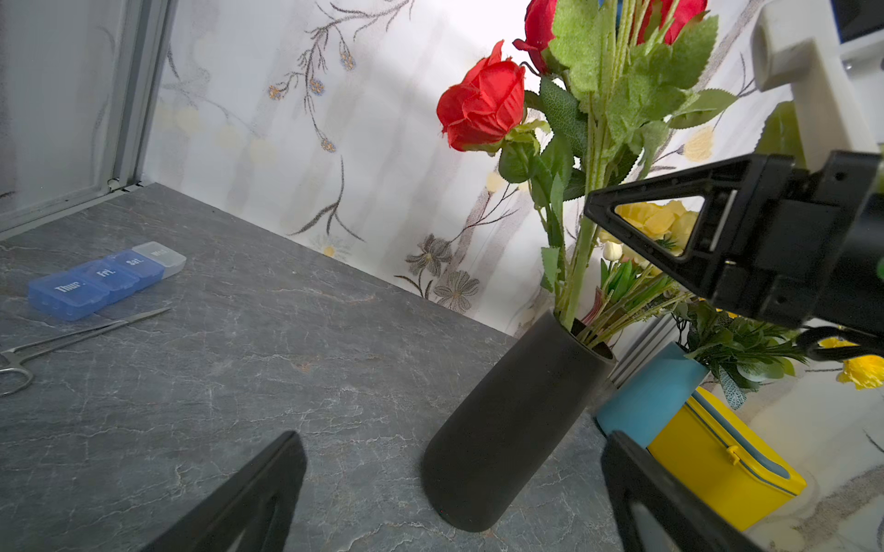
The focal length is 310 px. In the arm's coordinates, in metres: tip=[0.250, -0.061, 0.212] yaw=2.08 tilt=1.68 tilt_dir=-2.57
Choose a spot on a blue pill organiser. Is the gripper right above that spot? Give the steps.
Blue pill organiser: pixel (100, 283)
Spot straight below the gripper: below the image
Gap right in the image ≈ -0.250 m
Gap up in the image ≈ 0.181 m
Image right, in the arm's axes = (cos(yaw), sin(yaw)) = (cos(2.08), sin(2.08)) = (-0.487, 0.873)
Image up, in the arm's axes = (-sin(yaw), cos(yaw)) = (-0.873, -0.487)
Move = gap right × image right + gap up × image up = -0.250 × (-0.487, 0.873) + 0.181 × (-0.873, -0.487) = (-0.036, -0.306) m
New position = tip + move = (0.250, -0.061) + (-0.036, -0.306) = (0.214, -0.367) m
Distance to move = √((-0.036)² + (-0.306)²) = 0.308 m
Lined up (within 0.02 m)? 0.308 ≥ 0.02, so no
